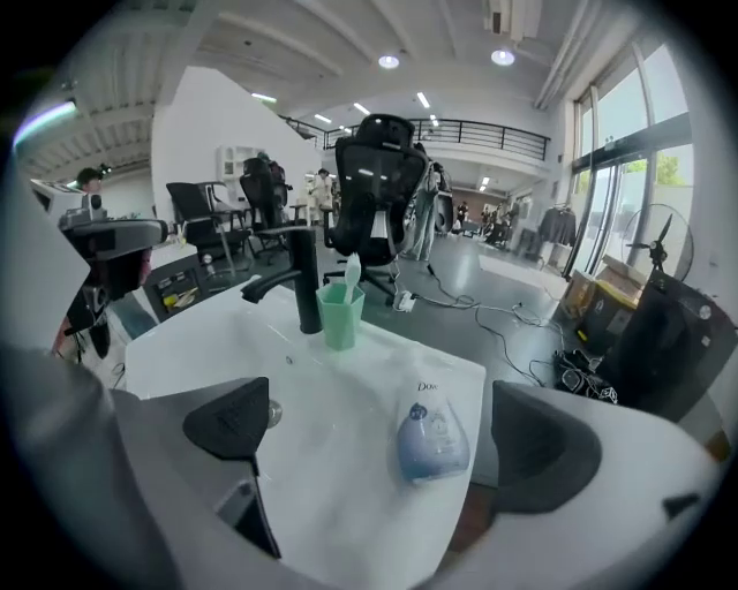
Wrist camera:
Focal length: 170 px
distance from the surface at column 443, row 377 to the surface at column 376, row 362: 4.2 inches
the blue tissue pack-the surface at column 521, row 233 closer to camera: not found
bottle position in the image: column 434, row 433
